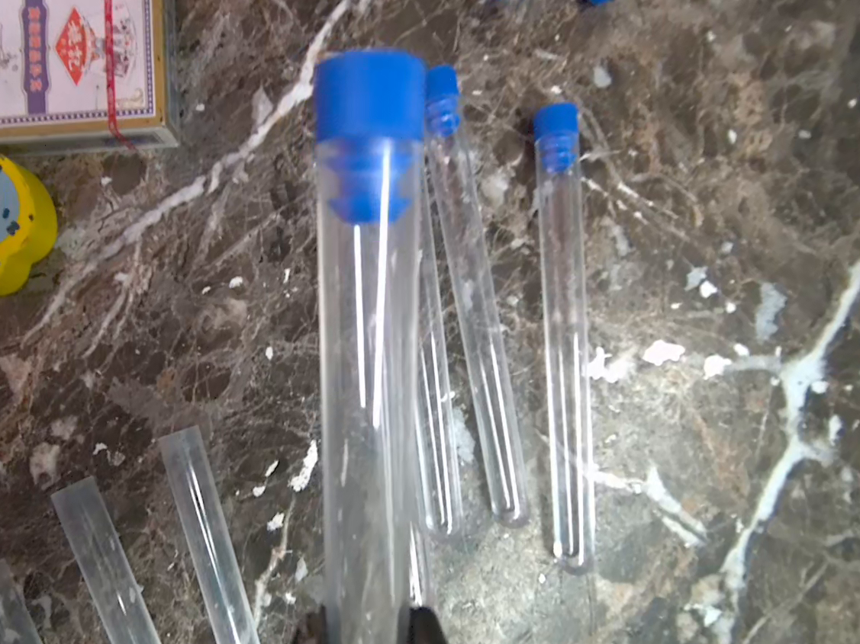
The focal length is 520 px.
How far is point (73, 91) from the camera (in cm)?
18.7
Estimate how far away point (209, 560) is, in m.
0.198
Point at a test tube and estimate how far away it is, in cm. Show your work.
Location: (555, 126)
Edge pixels: (554, 104), (576, 571)
Span in pixels = √((576 − 554)² + (571 − 104)²) = 468 px
Real span ≈ 16.3 cm
Depth = focal length × real span / span in pixels = 520 × 16.3 / 468 = 18.1 cm
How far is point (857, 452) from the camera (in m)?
0.193
